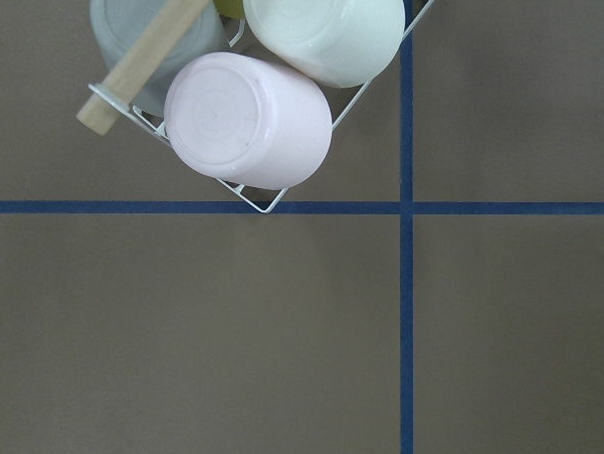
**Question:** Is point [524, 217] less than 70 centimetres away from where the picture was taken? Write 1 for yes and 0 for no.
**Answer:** 1

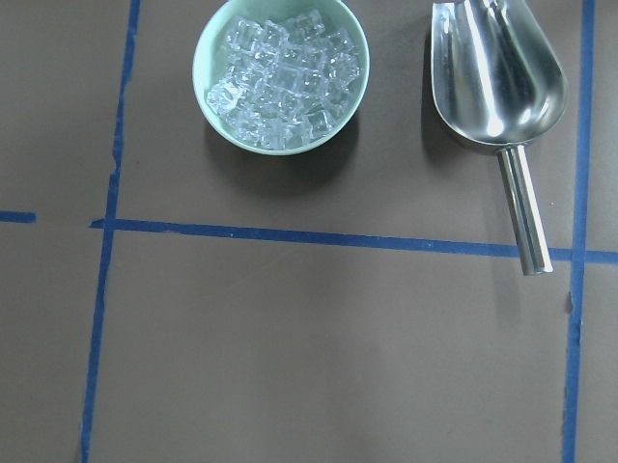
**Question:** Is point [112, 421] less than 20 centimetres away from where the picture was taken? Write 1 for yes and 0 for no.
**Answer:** 0

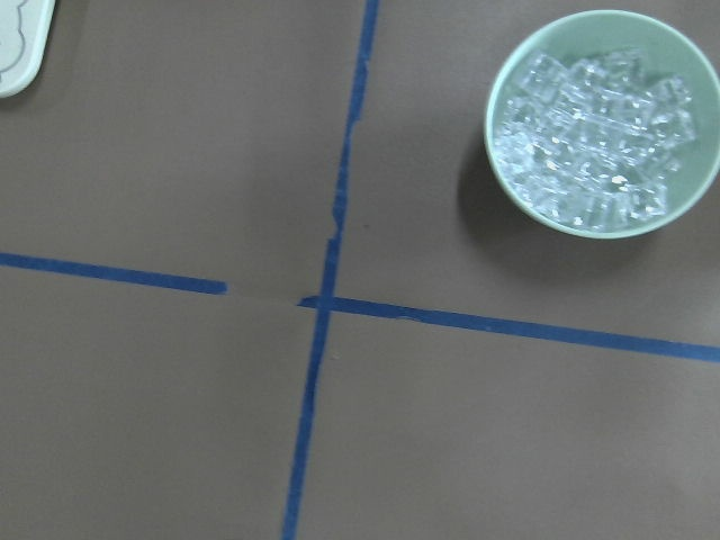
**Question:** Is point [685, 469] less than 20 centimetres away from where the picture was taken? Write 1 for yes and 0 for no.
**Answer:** 0

